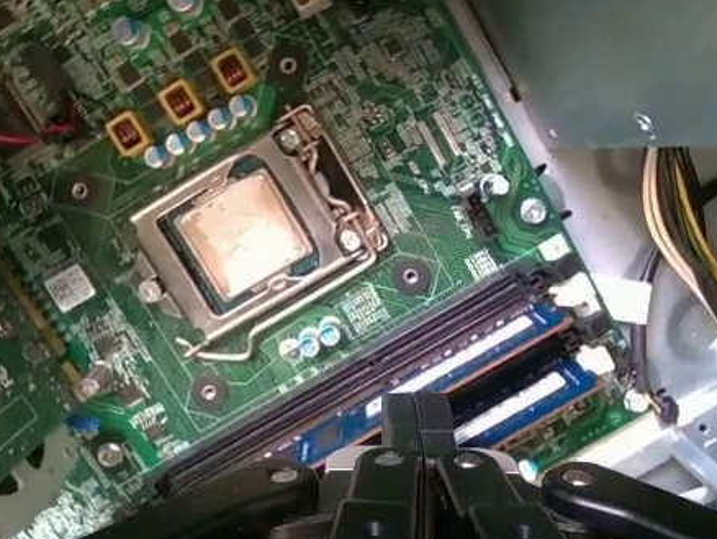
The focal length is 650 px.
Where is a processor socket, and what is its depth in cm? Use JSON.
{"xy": [275, 225], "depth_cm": 19.7}
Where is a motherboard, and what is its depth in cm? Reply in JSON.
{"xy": [192, 192], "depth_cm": 19.6}
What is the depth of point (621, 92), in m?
0.138
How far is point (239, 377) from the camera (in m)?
0.208
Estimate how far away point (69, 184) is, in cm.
19.9
